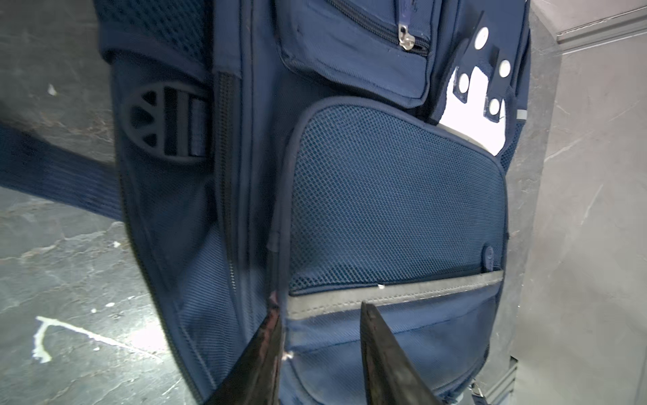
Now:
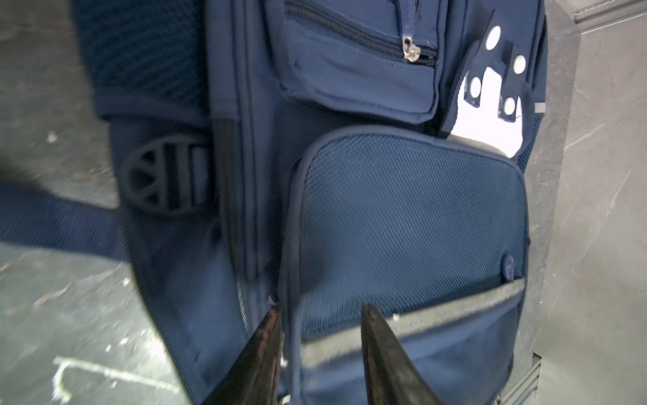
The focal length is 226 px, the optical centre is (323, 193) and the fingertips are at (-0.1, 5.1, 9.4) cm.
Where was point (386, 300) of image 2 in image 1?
[373, 269]
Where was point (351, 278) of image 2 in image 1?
[340, 243]
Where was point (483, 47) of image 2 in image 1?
[471, 46]
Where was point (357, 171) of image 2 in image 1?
[350, 140]
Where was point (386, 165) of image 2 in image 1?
[377, 139]
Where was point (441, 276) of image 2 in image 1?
[426, 256]
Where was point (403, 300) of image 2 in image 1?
[389, 272]
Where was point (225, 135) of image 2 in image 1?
[226, 89]
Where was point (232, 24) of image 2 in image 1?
out of view
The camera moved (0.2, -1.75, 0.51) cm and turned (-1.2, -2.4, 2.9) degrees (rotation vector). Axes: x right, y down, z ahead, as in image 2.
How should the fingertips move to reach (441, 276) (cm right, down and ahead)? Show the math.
Match in image 1: (426, 256)
Lens distortion: small
Corrected for the turn = (426, 256) rotated by (1.2, 2.4, -2.9) degrees = (440, 247)
Disparity in y = 247 - 276 = -29 px
Pixels from centre = 247 - 193 = 54 px
Depth = (focal length × move down - pixels from centre × move ahead) / disparity = (226 × (-1.75) - 54 × 0.51) / (-29) = (-395.5 - 27.54) / (-29) = -423.04 / (-29) = 14.6 cm
Right of the camera ≈ 7.7 cm
Down from the camera ≈ 5.0 cm
From the fingertips = (right, down, depth) - fingertips = (7.7, 5.0, 14.6) - (-0.1, 5.1, 9.4) = (7.8, -0.1, 5.2) cm
Between the fingers? no
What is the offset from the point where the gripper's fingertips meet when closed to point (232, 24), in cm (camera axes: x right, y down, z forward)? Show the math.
Match in image 1: out of view, so can't triangulate
Estimated depth ≈ 9.0 cm
Right of the camera ≈ -3.6 cm
Down from the camera ≈ -6.3 cm
From the fingertips = (right, down, depth) - fingertips = (-3.6, -6.3, 9.0) - (-0.1, 5.1, 9.4) = (-3.5, -11.4, -0.4) cm
Between the fingers? no
